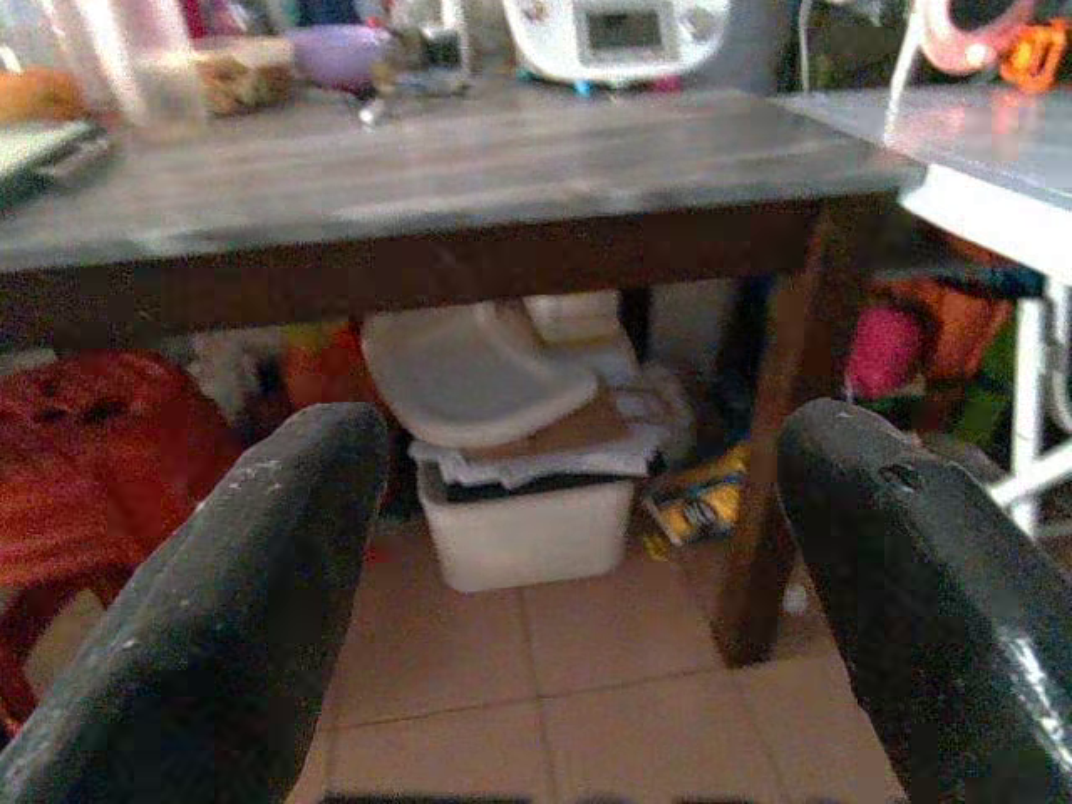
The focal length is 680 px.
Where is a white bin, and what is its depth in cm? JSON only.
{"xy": [523, 540], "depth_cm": 99.4}
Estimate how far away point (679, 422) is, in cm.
104.0
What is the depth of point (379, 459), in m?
0.099
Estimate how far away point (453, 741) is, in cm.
90.7
